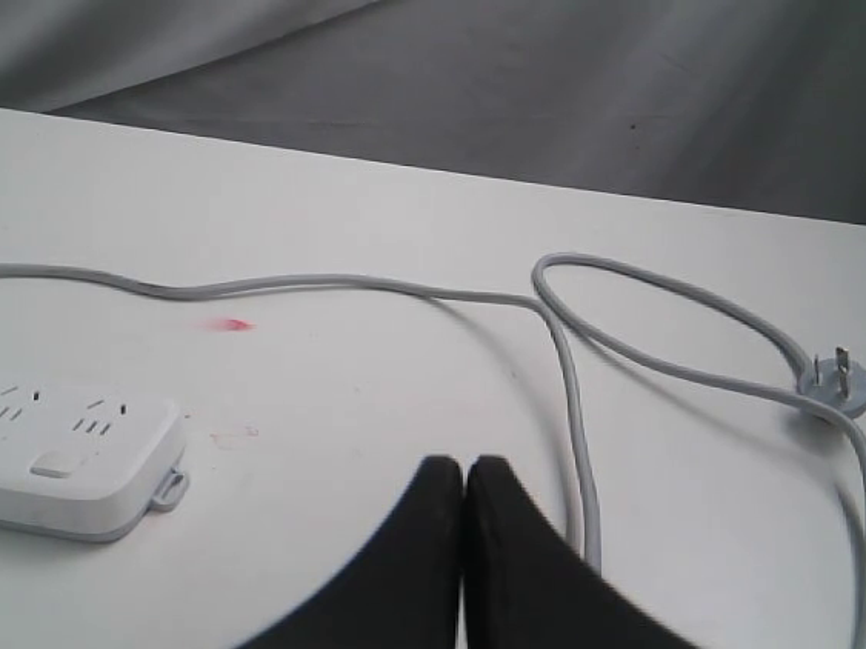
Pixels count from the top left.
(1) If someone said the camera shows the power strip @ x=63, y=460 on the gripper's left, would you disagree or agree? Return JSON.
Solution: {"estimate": "agree"}
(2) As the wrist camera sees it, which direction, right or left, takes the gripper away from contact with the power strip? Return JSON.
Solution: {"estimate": "right"}
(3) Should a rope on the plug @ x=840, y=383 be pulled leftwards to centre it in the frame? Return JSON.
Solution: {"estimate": "yes"}
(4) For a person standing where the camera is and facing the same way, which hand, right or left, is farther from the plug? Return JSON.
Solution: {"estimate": "left"}
